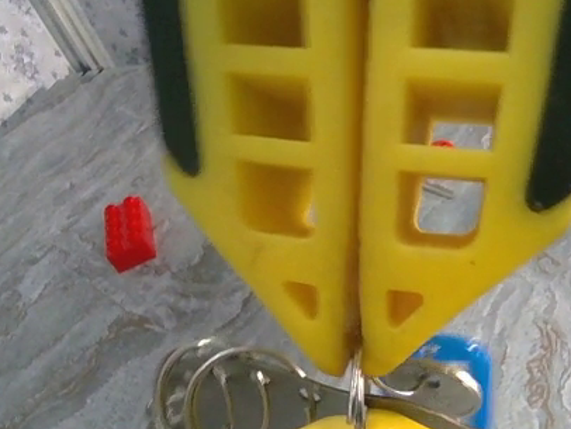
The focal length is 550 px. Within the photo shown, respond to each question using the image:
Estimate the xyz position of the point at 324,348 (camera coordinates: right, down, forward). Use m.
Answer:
(0.006, 0.019, 0.077)

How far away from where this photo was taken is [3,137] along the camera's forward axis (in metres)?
0.704

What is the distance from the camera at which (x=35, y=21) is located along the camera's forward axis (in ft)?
2.640

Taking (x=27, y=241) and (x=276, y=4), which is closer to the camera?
(x=276, y=4)

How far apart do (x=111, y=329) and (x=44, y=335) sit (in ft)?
0.185

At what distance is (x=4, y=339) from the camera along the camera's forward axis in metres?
0.423

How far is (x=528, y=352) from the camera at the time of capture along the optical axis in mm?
277

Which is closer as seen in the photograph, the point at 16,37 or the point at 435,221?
the point at 435,221

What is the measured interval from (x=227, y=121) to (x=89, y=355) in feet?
1.159

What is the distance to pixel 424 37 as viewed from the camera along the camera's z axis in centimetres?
6.4

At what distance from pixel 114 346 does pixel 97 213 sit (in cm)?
16.6

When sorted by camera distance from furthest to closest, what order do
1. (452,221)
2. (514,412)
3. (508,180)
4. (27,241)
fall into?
(27,241), (452,221), (514,412), (508,180)

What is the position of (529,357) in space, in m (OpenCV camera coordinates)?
(0.128, 0.075, 0.275)

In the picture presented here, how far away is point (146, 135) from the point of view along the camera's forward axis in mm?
593

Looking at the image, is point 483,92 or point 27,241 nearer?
point 483,92

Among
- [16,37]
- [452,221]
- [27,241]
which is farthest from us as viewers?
[16,37]

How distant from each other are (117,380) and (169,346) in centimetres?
3.7

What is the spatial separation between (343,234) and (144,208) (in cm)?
41.3

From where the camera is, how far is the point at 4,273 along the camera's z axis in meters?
0.488

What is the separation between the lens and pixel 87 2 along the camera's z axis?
2.660 ft

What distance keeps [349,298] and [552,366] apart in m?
0.240

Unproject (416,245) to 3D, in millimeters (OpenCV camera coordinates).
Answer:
(17, 4, 68)

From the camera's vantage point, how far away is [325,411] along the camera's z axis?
0.346ft
